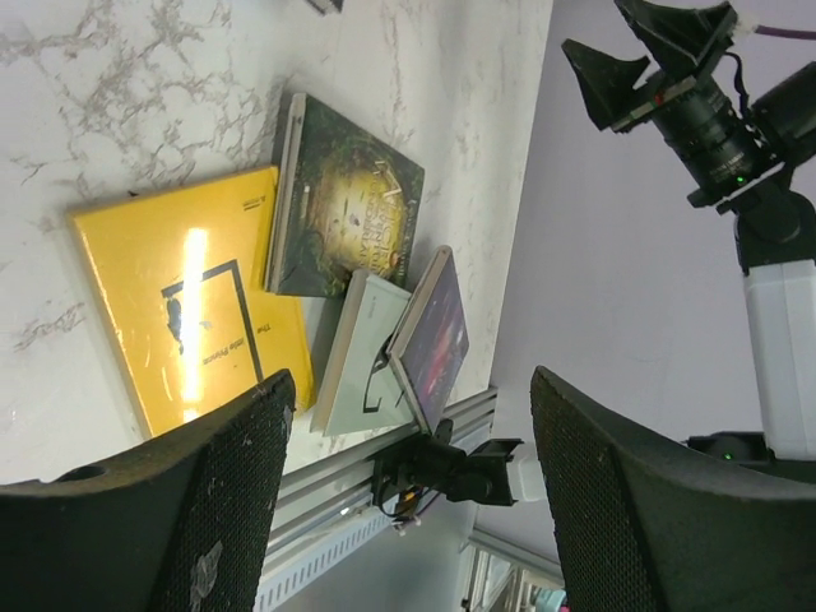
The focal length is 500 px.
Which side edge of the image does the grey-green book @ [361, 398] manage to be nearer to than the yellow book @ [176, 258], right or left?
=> right
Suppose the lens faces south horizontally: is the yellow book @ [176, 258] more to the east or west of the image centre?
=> east
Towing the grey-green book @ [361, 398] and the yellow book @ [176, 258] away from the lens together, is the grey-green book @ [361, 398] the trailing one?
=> no
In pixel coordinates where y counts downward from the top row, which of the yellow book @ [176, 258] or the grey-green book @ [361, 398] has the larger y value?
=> the grey-green book
